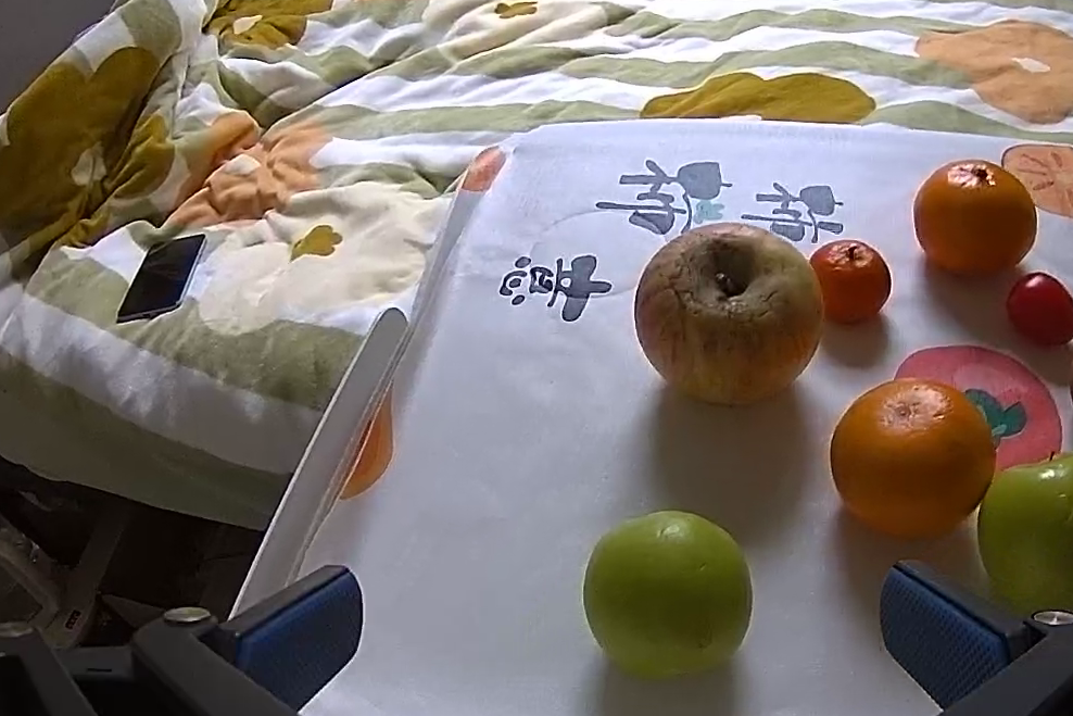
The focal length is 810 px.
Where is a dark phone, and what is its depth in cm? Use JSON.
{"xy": [167, 268], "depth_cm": 78.0}
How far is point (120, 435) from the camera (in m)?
0.69
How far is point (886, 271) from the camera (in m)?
0.35
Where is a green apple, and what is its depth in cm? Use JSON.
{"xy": [668, 582], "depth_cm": 23.1}
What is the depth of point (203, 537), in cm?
103.4
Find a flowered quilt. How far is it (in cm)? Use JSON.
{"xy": [288, 112], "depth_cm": 100.9}
